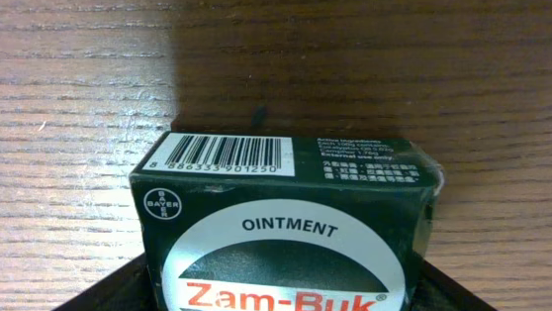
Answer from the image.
Prompt: The dark green Zam-Buk ointment box at (x=283, y=231) — depth? [millimeters] Tell me briefly.
Response: Somewhere near 64 mm.

Prompt: Out of pixel (x=41, y=310) and pixel (x=246, y=259), which one is the farther away? Tell me briefly.
Response: Pixel (x=41, y=310) is the more distant one.

Prompt: Where along the depth axis is pixel (x=379, y=103), counting from the camera? [millimeters] Tell me briefly.
Response: 80 mm from the camera.

Prompt: Tell me which of pixel (x=450, y=242) and pixel (x=411, y=46) is more distant from the lens. Tell me briefly.
Response: I think pixel (x=450, y=242).

Prompt: How far into the scene is pixel (x=362, y=100), counting from the camera? [millimeters] Tell me briefly.
Response: Estimated at 79 mm.

